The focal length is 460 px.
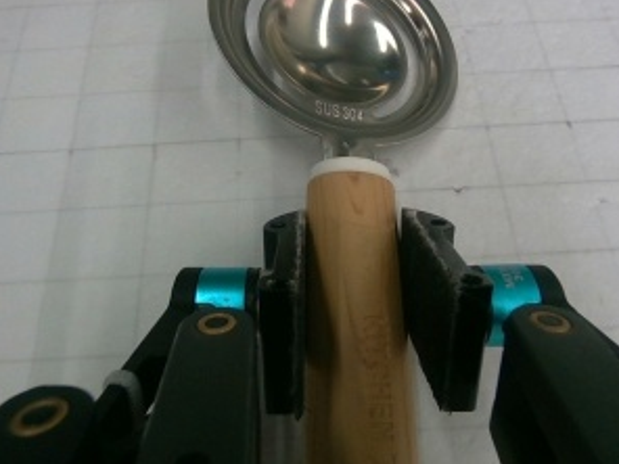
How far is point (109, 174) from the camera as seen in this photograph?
126 millimetres

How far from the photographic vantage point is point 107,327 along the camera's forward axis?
109mm

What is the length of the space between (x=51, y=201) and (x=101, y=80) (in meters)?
0.042

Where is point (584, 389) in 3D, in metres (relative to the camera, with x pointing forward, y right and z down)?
(0.053, 0.032, 0.019)

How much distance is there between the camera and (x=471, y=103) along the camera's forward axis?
13.3 centimetres

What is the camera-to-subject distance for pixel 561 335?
0.206ft

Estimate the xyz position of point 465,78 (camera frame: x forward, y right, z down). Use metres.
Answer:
(0.136, 0.047, -0.046)

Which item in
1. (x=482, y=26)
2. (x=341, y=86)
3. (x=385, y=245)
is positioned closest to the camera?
(x=385, y=245)

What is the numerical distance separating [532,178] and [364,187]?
59 millimetres

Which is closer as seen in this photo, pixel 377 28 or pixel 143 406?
pixel 143 406

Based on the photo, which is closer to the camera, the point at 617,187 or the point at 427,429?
the point at 427,429

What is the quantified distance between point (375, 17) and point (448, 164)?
0.045m

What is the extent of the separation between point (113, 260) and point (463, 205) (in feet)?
0.300

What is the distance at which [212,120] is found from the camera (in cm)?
13.2

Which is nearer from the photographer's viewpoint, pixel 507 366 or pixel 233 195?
pixel 507 366

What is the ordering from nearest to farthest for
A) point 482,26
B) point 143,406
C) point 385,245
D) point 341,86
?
point 143,406, point 385,245, point 341,86, point 482,26

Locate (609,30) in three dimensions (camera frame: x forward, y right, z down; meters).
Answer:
(0.143, 0.095, -0.064)

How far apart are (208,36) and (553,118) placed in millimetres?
108

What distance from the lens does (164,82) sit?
138 mm

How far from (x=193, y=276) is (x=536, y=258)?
0.276 feet

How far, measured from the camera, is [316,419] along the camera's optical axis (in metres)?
0.077

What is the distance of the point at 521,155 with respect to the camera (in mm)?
125

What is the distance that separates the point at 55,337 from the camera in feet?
0.354
